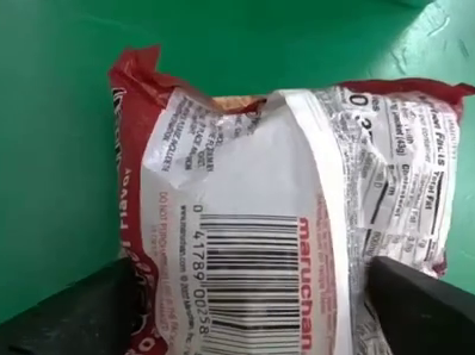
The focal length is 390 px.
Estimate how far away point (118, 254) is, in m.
0.124
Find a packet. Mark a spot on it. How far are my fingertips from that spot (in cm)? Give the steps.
Where the fingertips would meet: pixel (262, 277), depth ≈ 10.9 cm
Packet: pixel (282, 184), depth ≈ 8.7 cm
Ahead = object depth − fingertip depth = 8.7 − 10.9 = -2.2 cm
Right of the fingertips ≈ 0.2 cm
Down from the fingertips ≈ -2.5 cm
Total distance = √(ahead² + right² + down²) = √((-2.2)² + 0.2² + (-2.5)²) = 3.3 cm
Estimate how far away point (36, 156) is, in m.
0.121
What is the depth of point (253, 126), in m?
0.090
